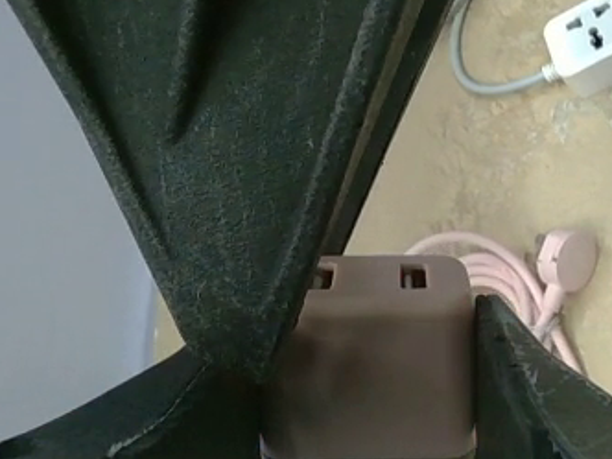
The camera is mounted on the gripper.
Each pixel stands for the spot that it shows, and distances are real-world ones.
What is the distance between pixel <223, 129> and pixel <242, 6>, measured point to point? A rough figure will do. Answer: Around 15mm.
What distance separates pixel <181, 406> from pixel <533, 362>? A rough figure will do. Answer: Around 51mm.
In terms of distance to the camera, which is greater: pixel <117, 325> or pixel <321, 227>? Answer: Pixel <117, 325>.
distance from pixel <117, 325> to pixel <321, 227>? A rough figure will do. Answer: Around 648mm.
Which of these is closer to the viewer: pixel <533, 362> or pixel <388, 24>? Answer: Pixel <388, 24>.
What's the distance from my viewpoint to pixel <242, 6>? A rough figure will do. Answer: Around 88mm.
